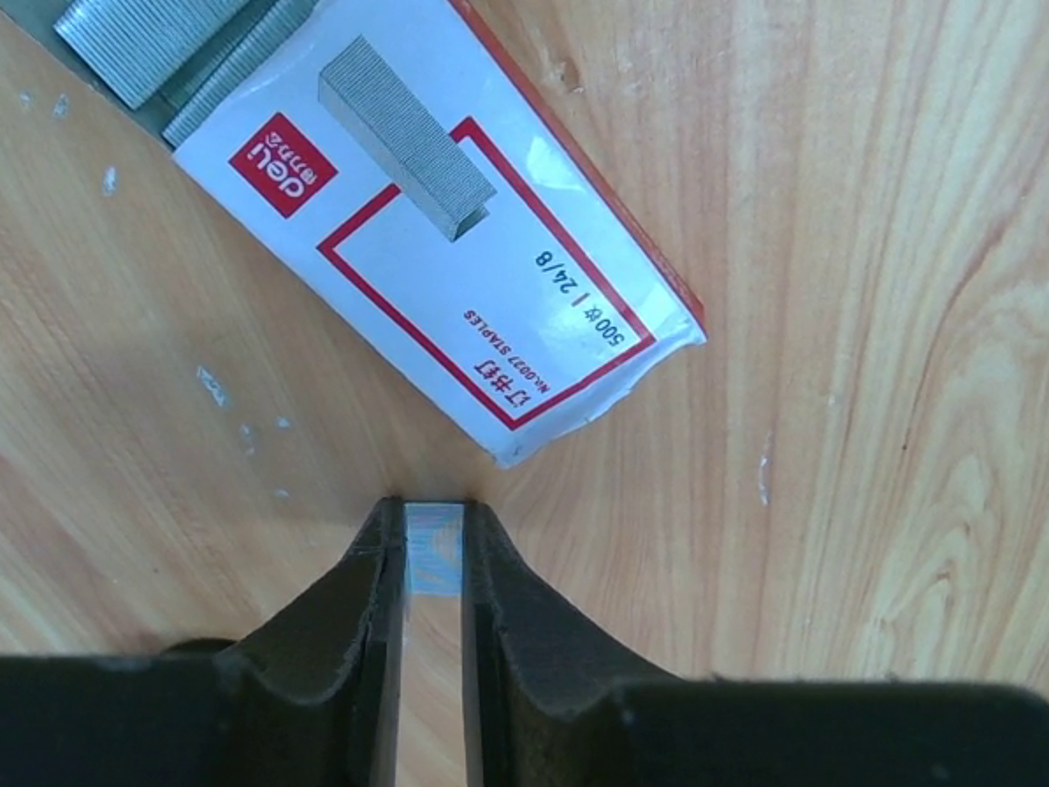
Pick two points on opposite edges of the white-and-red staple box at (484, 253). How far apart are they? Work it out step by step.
Real size ~ 6.6 cm
Edges: (283, 43), (622, 397)
Apparent size = sqrt((622 - 283)**2 + (397 - 43)**2) = 490 px
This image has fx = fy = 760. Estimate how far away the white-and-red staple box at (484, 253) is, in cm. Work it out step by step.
Distance from the camera = focal length * real size / apparent size = 760 * 6.6 / 490 = 10.2 cm
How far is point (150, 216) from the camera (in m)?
0.112
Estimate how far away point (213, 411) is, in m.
0.136
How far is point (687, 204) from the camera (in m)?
0.108
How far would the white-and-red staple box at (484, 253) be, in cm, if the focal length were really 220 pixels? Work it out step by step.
Distance from the camera = focal length * real size / apparent size = 220 * 6.6 / 490 = 3.0 cm
